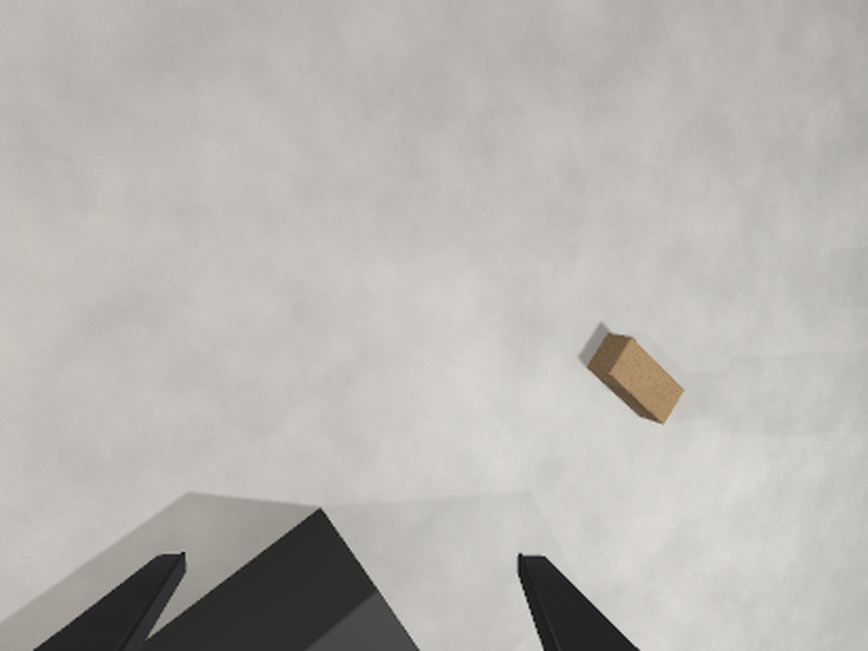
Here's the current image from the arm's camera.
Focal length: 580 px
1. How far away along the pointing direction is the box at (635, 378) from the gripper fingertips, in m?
0.255
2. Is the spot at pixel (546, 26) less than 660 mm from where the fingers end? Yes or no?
Yes.
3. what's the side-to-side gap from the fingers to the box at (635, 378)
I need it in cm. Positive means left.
-17.1
